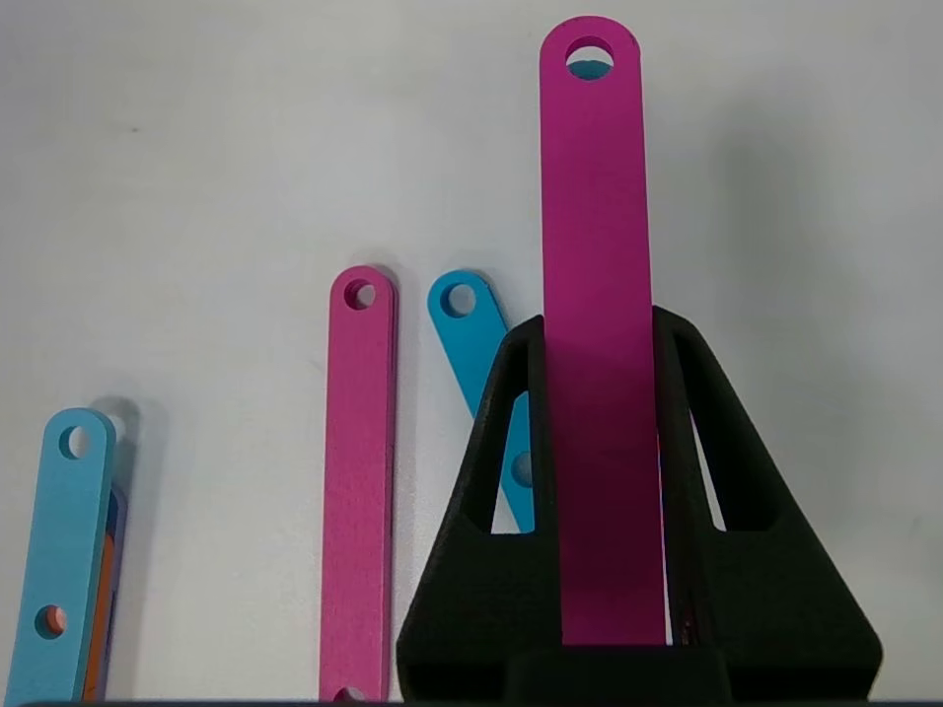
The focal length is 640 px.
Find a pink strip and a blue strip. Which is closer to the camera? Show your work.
Pink strip: pixel (597, 269), depth ≈ 12.1 cm
Blue strip: pixel (75, 479), depth ≈ 17.9 cm
Comparison: 12.1 < 17.9
Answer: pink strip
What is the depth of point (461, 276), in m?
0.178
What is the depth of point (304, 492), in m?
0.184
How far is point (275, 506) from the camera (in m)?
0.184
